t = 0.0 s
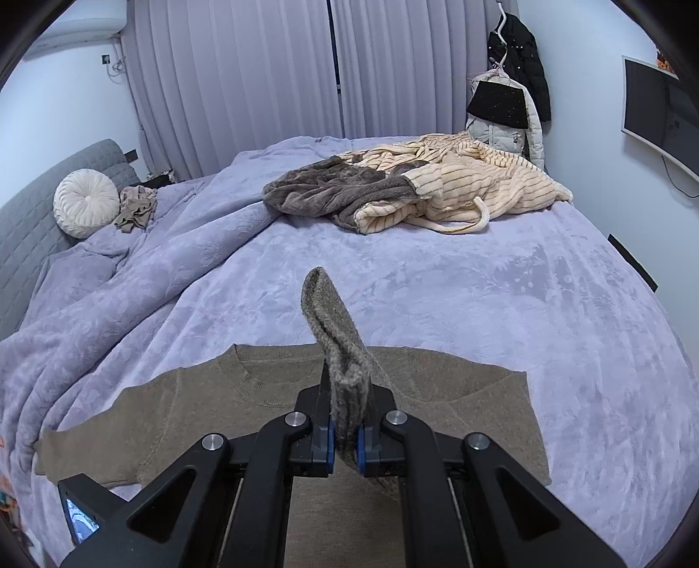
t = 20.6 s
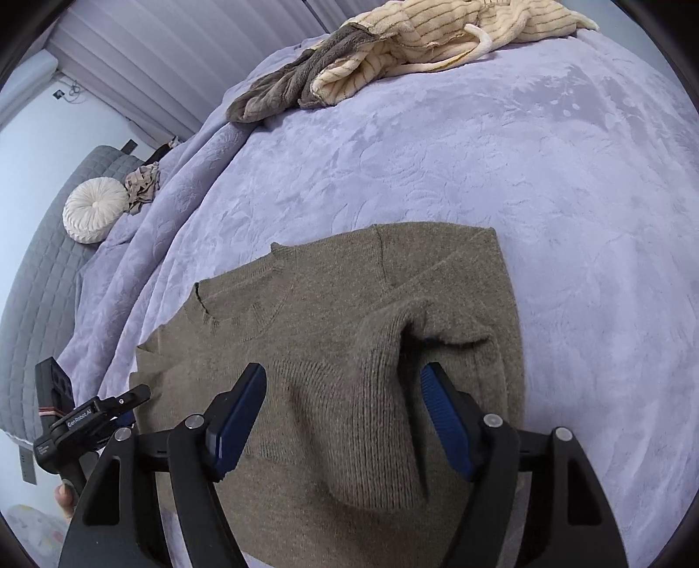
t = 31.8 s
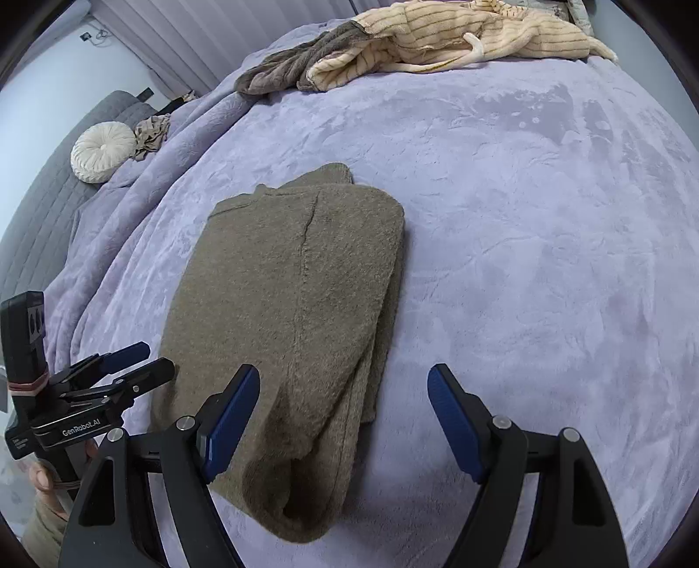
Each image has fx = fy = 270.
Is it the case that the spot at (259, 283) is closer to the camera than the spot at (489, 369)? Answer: No.
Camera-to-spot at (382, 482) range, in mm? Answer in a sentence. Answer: The depth is 133 millimetres.
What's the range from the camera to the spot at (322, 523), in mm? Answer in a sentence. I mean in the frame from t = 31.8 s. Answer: It's roughly 118 millimetres from the lens.
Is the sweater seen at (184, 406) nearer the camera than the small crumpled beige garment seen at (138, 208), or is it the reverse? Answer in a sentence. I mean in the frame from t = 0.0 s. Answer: The sweater sits closer.
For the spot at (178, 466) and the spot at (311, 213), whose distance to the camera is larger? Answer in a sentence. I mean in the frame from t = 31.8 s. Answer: The spot at (311, 213) is more distant.
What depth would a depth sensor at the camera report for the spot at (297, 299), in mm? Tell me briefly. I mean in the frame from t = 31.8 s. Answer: Close to 172 millimetres.
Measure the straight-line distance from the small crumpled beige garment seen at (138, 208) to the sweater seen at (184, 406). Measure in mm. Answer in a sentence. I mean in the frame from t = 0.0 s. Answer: I get 972 millimetres.
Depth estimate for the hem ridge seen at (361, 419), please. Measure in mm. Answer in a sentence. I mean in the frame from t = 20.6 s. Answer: That's 119 millimetres.
